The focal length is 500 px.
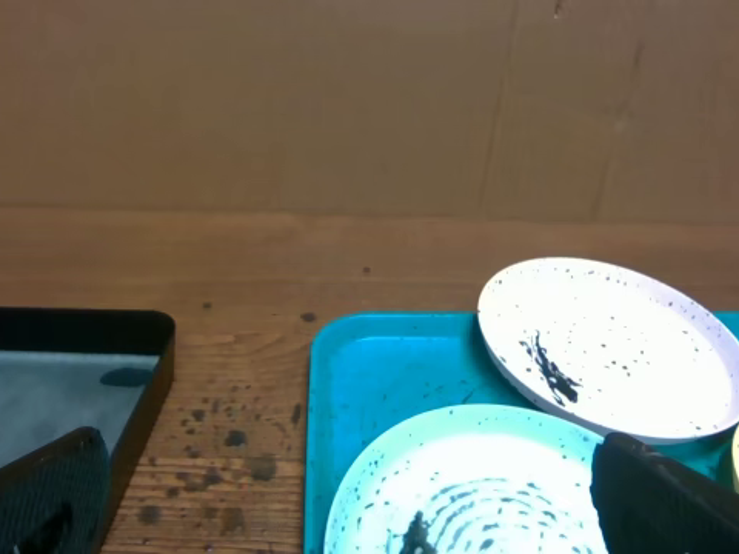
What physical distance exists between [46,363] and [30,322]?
3.2 cm

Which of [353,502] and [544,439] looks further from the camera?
[544,439]

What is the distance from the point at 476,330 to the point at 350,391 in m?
0.121

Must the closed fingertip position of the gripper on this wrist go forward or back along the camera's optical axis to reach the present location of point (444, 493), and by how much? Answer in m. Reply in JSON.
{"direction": "forward", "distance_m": 0.178}

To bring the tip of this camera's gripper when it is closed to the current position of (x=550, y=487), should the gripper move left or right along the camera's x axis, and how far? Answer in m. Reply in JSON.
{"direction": "right", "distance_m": 0.105}

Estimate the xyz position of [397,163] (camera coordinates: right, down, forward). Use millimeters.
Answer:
(33, -132, 588)

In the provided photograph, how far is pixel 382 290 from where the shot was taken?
464mm

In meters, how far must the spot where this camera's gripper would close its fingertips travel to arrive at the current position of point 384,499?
0.191

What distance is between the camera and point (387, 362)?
1.214 ft

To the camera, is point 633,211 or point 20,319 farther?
point 633,211

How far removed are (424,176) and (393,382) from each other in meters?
0.317

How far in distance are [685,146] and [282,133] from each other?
46.8 cm

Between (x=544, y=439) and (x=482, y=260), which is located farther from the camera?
(x=482, y=260)

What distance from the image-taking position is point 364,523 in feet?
0.829

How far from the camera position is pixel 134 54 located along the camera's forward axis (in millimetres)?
520

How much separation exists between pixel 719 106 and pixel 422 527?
22.81 inches

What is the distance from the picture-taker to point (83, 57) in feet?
1.706

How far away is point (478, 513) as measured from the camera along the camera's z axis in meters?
0.263

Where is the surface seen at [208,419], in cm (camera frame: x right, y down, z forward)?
(-10.3, 9.1, 31.6)

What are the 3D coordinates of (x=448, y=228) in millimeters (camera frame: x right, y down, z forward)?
(92, -56, 588)

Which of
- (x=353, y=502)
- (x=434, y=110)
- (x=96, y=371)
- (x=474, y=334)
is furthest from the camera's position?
(x=434, y=110)

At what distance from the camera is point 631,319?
0.402 metres

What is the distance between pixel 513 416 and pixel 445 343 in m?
0.097

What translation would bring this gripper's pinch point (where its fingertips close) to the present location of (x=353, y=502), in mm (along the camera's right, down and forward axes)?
(-4, 83, 162)

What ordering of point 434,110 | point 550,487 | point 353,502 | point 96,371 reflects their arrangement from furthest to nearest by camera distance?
point 434,110
point 96,371
point 550,487
point 353,502

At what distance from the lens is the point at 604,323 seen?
0.401 meters

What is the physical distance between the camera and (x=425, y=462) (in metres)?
0.286
